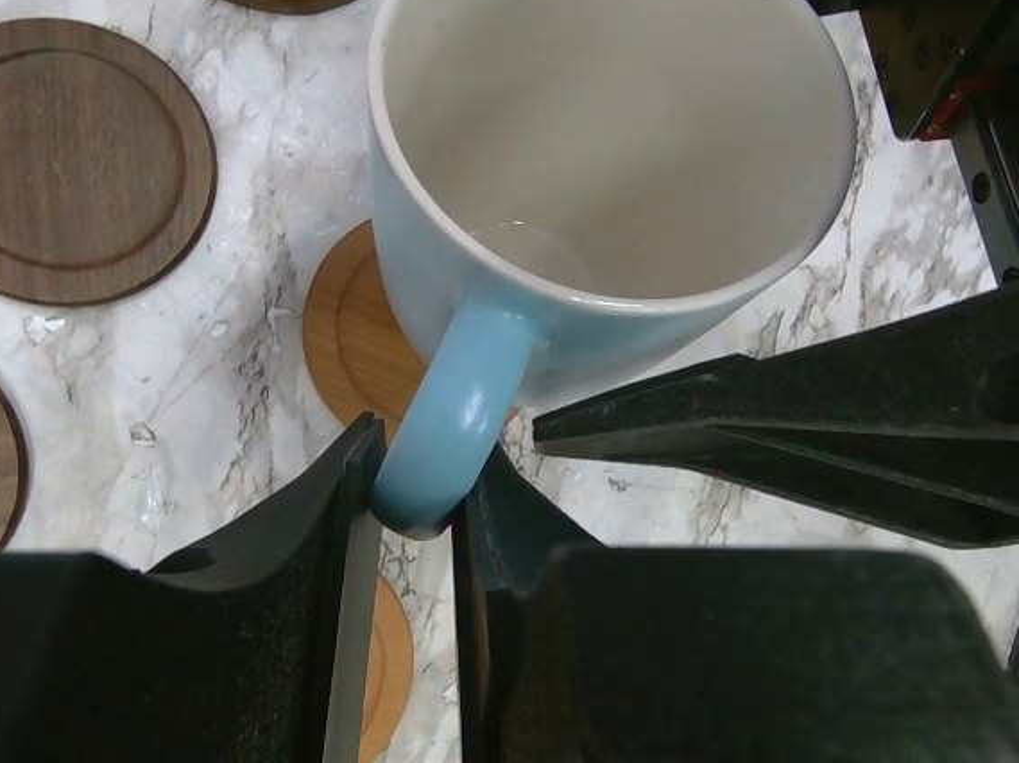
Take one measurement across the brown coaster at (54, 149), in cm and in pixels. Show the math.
Real span ≈ 8.8 cm
Edge pixels: (54, 20), (54, 303)
Span in the image = 303 − 20 = 283 px
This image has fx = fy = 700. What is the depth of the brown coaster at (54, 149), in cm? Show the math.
Distance = focal length × real span / span in the image = 700 × 8.8 / 283 = 21.8 cm
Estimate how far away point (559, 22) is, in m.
0.146
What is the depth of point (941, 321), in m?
0.081
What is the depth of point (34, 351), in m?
0.217
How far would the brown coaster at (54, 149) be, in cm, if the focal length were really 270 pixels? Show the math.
Distance = focal length × real span / span in the image = 270 × 8.8 / 283 = 8.4 cm
